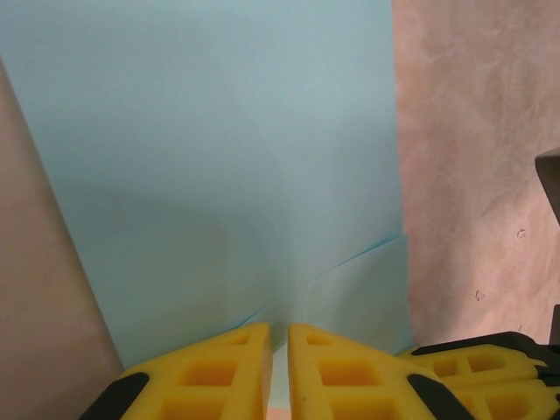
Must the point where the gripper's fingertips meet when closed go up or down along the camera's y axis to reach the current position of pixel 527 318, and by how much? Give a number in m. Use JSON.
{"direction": "down", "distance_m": 0.036}

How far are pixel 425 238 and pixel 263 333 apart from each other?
0.284 ft

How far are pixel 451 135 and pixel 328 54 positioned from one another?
0.239 feet

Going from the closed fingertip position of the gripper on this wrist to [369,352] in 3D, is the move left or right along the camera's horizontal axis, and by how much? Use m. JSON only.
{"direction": "right", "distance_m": 0.019}

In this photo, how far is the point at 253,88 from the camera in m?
0.082

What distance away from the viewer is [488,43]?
0.146m

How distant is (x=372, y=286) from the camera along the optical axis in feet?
0.399

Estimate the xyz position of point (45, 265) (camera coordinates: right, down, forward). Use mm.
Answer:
(-42, 10, 63)

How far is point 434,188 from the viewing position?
0.136 m

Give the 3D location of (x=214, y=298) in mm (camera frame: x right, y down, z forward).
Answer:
(-15, 21, 85)

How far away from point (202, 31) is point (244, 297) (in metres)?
0.063

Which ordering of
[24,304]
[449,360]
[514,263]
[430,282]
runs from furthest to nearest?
[514,263], [430,282], [449,360], [24,304]

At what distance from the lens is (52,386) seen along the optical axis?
6.6cm

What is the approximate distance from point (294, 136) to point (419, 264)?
0.268ft

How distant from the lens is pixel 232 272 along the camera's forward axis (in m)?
0.087

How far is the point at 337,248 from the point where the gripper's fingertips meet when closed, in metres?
0.033

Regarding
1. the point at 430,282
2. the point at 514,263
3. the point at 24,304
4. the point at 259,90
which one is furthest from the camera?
the point at 514,263

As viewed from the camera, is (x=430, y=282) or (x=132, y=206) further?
(x=430, y=282)

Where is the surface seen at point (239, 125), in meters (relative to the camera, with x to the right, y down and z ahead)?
(-0.008, -0.021, 0.082)

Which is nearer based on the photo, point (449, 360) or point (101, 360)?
point (101, 360)

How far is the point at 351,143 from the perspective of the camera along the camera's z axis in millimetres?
105

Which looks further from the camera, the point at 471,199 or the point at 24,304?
the point at 471,199

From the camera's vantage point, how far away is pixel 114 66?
64 mm

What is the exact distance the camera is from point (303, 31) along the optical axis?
8.8cm

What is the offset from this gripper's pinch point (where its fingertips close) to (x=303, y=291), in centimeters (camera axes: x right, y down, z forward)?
(0.8, -1.1, 0.8)

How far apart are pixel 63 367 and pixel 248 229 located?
48 millimetres

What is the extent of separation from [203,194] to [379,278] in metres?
0.075
